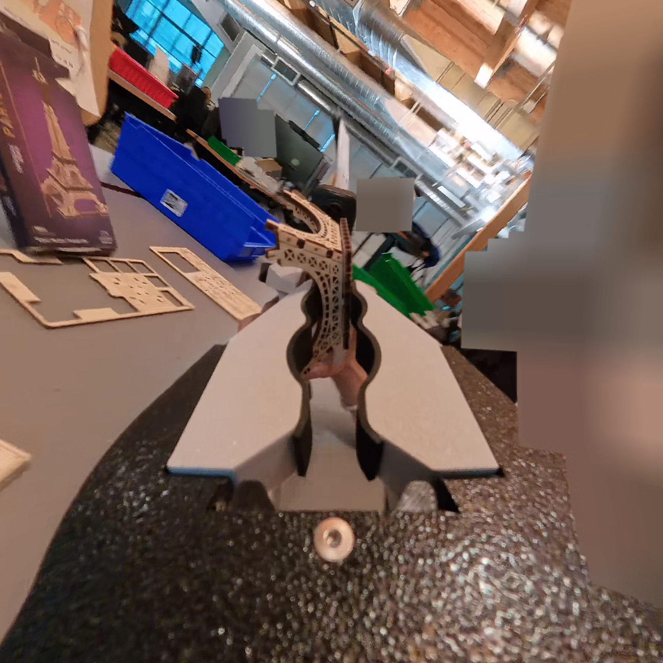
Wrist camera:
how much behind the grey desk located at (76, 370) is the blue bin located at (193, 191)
Relative to the grey desk located at (76, 370), the blue bin located at (193, 191) is further back by 13.1 inches.
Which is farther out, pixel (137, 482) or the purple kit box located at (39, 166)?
Ranking pixel (137, 482) and the purple kit box located at (39, 166) by depth, the farther comes out as the purple kit box located at (39, 166).
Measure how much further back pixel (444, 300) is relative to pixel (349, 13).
Along the optical axis, pixel (444, 300) is offset behind pixel (349, 13) by 53.5 inches.
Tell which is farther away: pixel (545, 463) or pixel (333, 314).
Of pixel (545, 463) and pixel (333, 314), the camera is farther from pixel (333, 314).
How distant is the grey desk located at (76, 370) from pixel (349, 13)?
The grey desk located at (76, 370) lies at a distance from pixel (349, 13) of about 171.5 inches.
